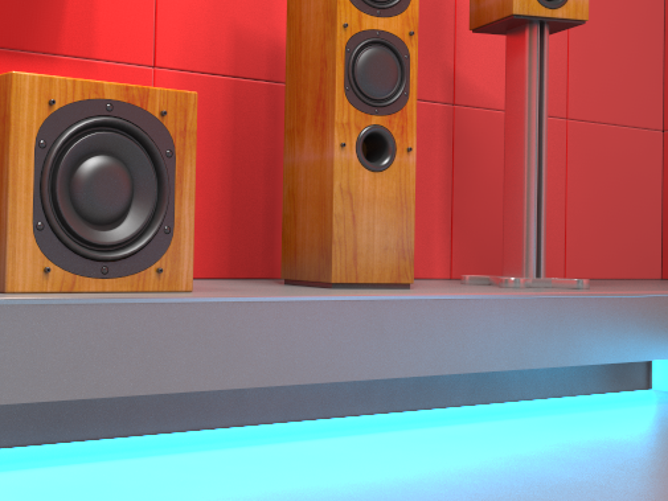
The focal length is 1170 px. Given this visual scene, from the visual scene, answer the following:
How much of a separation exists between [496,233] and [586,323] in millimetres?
1004

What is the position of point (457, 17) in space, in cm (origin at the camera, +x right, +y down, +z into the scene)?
(35, -67, 338)

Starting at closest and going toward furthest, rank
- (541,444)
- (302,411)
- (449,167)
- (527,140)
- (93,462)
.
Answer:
(93,462)
(541,444)
(302,411)
(527,140)
(449,167)

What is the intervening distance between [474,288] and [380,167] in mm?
380

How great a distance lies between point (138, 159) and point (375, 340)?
1.76ft

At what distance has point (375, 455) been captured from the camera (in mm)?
1928

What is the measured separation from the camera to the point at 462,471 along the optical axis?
182cm

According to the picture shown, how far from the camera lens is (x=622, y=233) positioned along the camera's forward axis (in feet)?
12.7

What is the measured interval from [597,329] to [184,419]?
37.0 inches

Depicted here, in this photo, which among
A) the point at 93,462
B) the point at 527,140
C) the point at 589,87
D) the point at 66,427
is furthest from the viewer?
the point at 589,87

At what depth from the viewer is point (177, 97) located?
2.06 m

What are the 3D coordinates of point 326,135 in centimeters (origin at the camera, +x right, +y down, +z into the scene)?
(-2, -24, 246)

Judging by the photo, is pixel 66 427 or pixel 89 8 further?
pixel 89 8

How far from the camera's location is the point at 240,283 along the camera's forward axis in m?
2.62

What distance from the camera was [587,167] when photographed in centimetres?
376

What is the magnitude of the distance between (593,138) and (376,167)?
151 cm

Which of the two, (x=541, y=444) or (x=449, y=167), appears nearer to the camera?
(x=541, y=444)

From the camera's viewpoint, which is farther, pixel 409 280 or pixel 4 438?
pixel 409 280

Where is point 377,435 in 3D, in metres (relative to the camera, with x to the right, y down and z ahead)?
(0.08, 0.33, 2.13)

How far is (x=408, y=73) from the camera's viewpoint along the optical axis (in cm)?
252

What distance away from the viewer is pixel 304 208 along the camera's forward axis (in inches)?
99.8

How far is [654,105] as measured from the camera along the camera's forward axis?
3.98m

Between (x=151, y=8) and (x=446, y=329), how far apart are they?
1076mm
